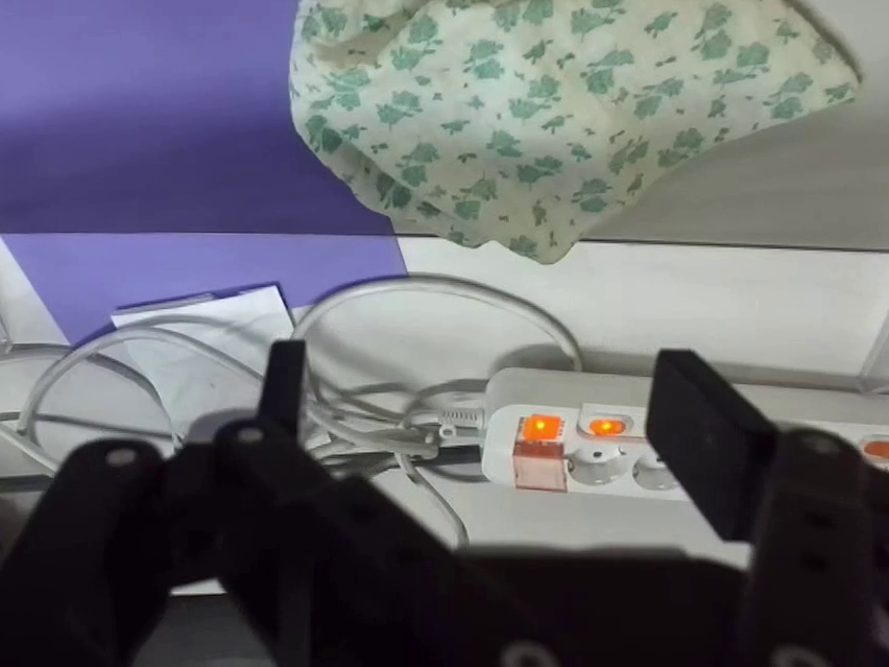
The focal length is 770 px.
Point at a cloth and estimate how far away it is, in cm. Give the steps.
Location: (557, 103)
Edges: (289, 90), (860, 90)
Size in the image = 860 - 289 = 571 px
Actual size ~ 28.2 cm
Distance from the camera = focal length * actual size / size in the image = 770 * 28.2 / 571 = 38.0 cm
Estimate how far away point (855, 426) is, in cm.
47.5
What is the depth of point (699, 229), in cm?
44.8
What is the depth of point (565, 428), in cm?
48.8
